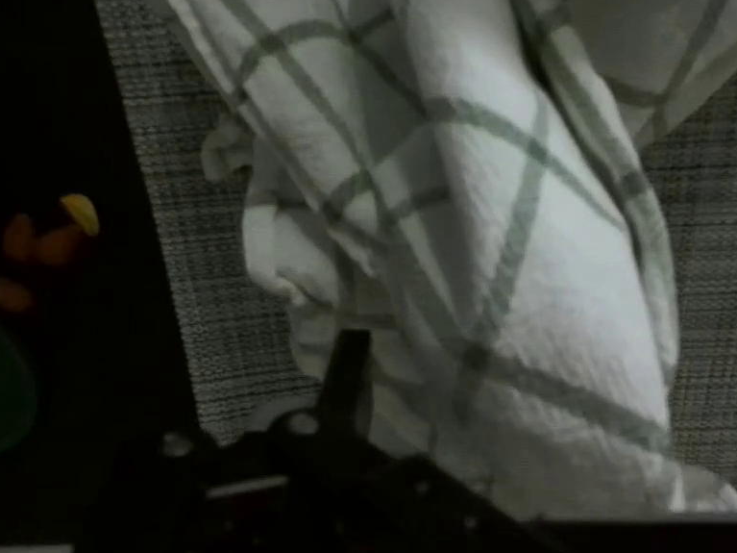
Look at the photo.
What's the depth of the point at (224, 353) in this frame?
(A) 0.432m
(B) 0.286m
B
What's the depth of the point at (479, 376) in this frame?
(A) 0.120m
(B) 0.343m
(C) 0.170m
(D) 0.241m
A
What's the depth of the point at (334, 430) in this frame?
(A) 0.116m
(B) 0.539m
(C) 0.054m
(D) 0.250m
A
What's the depth of the point at (247, 330) in this frame?
(A) 0.159m
(B) 0.280m
(C) 0.091m
B
What's the depth of the point at (653, 302) in this frame?
(A) 0.079m
(B) 0.130m
B
What's the depth of the point at (698, 84) in this frame?
(A) 0.184m
(B) 0.305m
A
What is the distance between the point at (479, 376) and the point at (334, 430), measured point to point?
(A) 0.048m
(B) 0.088m
(C) 0.026m
C
